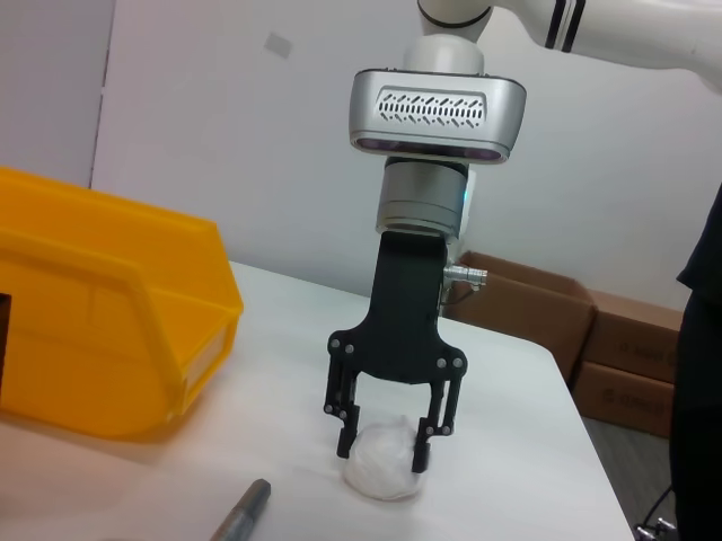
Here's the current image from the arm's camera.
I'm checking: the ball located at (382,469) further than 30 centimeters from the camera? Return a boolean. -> True
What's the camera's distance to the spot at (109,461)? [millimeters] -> 411 millimeters
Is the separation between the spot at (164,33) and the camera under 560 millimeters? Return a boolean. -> False
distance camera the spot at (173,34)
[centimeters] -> 82.8 centimeters
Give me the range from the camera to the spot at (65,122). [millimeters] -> 789 millimeters
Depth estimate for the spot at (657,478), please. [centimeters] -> 234.9 centimeters
